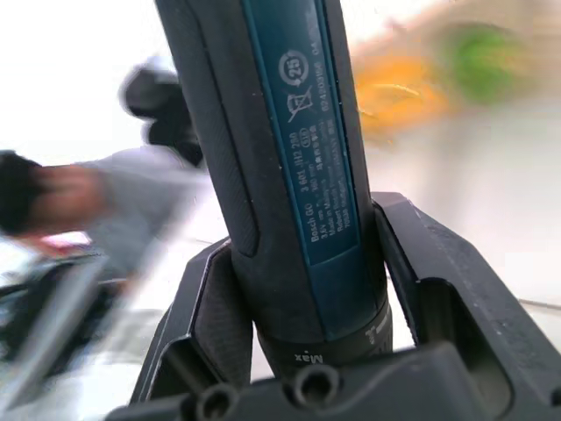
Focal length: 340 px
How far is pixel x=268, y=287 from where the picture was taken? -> Close to 7.2 cm.
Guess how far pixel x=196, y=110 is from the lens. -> 6.2 cm from the camera.
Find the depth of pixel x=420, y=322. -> It's roughly 6.0 cm from the lens.
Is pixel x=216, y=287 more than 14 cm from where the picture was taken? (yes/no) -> No.
